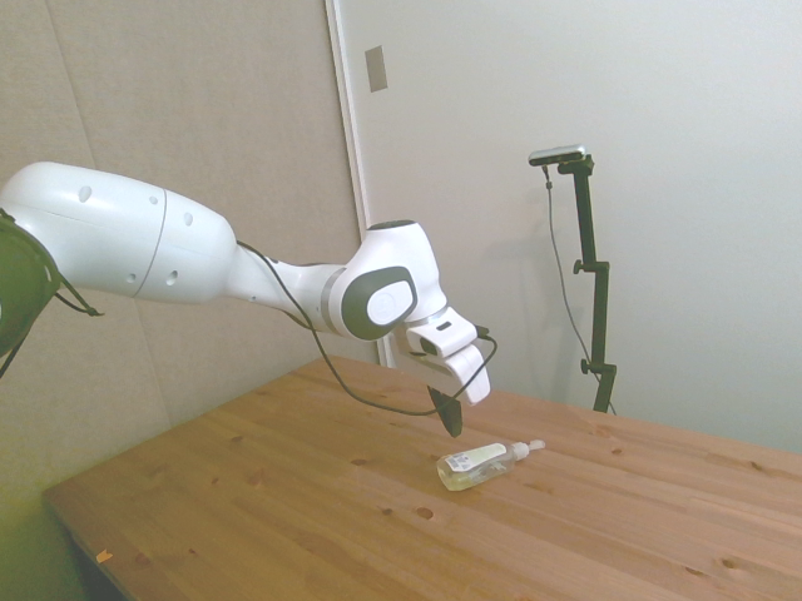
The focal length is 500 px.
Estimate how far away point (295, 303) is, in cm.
66.7
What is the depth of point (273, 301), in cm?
64.7
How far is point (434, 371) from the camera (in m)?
0.71
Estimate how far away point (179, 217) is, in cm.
45.0
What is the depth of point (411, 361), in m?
0.76
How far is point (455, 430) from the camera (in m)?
0.76
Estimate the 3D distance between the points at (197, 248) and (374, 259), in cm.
22.2
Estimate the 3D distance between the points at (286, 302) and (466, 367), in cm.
25.3
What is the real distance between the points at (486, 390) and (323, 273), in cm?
26.5
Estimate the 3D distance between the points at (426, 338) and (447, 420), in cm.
17.6
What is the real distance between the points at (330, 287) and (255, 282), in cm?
9.5
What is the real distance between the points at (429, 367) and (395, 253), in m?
0.19
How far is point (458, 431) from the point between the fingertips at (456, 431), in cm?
1.1
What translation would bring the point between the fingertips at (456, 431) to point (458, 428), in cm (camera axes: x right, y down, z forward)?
0.1, -0.7, -1.3
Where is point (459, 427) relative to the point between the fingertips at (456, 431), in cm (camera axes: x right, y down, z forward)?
0.3, -0.9, -1.2
